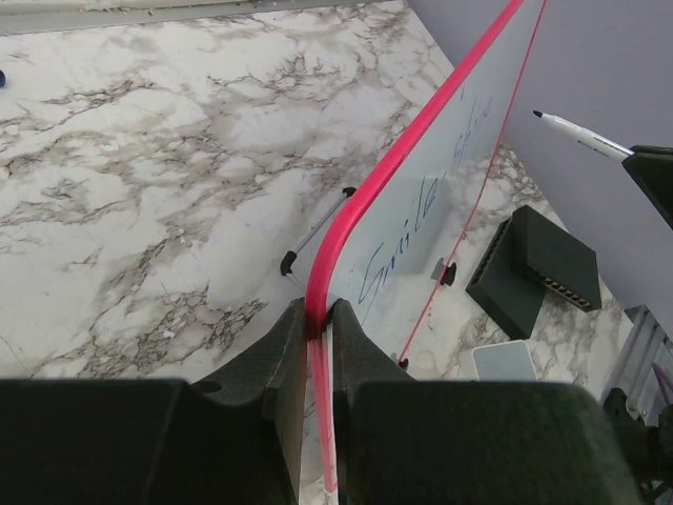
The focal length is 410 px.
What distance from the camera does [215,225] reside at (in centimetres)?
38.6

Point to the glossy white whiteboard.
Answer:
(452, 158)

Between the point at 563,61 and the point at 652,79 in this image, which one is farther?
the point at 563,61

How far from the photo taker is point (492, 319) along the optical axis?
1.744 feet

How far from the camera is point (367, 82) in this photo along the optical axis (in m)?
0.580

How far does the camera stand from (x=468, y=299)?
0.523 meters

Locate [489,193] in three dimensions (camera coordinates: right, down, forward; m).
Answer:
(0.230, -0.099, 0.632)

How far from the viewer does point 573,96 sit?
643 mm

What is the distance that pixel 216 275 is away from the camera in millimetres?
370

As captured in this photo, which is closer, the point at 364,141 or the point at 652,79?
the point at 364,141

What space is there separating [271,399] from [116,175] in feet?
1.175

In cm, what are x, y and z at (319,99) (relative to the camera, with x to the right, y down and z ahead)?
(-2.6, -19.9, 51.7)

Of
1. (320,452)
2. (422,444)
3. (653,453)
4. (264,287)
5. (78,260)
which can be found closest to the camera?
(422,444)

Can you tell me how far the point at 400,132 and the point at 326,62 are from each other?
136 millimetres

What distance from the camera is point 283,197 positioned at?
436mm

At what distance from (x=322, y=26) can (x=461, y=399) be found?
25.19 inches

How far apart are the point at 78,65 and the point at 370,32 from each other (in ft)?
1.383

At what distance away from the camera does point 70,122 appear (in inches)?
13.93
